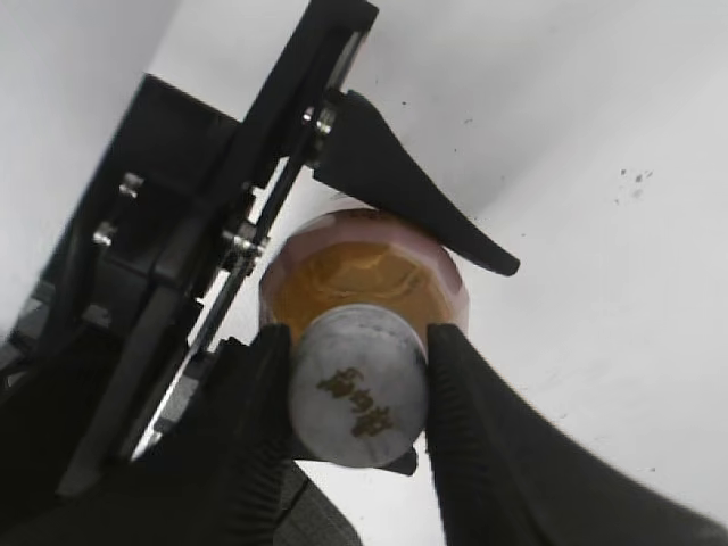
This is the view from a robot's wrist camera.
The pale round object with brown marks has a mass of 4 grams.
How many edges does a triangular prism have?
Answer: Nine edges
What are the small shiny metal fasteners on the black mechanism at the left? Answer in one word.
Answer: Screws
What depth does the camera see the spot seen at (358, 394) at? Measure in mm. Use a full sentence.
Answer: Looking through the camera, the spot seen at (358, 394) is about 106 mm away.
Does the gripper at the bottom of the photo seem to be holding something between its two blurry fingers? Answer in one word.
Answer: Yes
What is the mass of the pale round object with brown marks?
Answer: The pale round object has a mass of 4 grams.
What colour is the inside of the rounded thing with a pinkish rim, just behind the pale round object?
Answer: Orange
